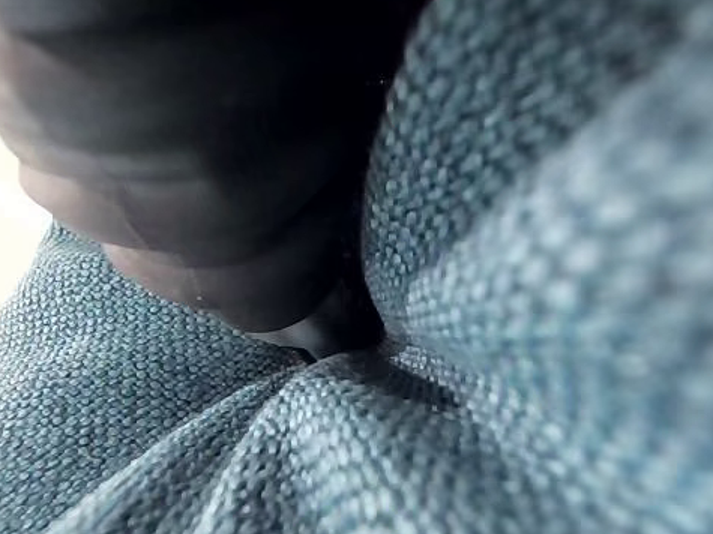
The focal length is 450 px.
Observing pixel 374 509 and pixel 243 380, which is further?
pixel 243 380

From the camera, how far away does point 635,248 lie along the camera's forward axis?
0.039 meters

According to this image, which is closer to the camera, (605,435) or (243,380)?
(605,435)

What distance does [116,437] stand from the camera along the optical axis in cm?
7.4

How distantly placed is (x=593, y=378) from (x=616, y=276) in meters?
0.010

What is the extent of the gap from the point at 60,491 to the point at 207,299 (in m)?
0.038

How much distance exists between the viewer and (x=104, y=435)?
0.074 metres

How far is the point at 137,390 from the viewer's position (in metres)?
0.079

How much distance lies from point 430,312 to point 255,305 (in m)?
0.027

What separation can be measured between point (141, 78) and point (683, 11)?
4.9 centimetres

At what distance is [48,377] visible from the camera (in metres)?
0.082

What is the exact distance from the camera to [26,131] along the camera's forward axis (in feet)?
0.173

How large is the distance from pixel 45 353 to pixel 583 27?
0.099m

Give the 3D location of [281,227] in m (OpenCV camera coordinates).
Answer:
(-0.011, -0.006, 0.067)

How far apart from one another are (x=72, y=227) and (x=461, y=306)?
56mm

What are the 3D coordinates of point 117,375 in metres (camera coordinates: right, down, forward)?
(-0.043, 0.020, 0.082)

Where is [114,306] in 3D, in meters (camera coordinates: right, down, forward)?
(-0.048, 0.008, 0.093)

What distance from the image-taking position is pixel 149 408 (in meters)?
0.077

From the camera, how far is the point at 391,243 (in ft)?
0.211

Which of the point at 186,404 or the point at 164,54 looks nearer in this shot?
the point at 164,54

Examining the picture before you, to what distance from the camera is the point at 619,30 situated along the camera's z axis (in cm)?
4.1
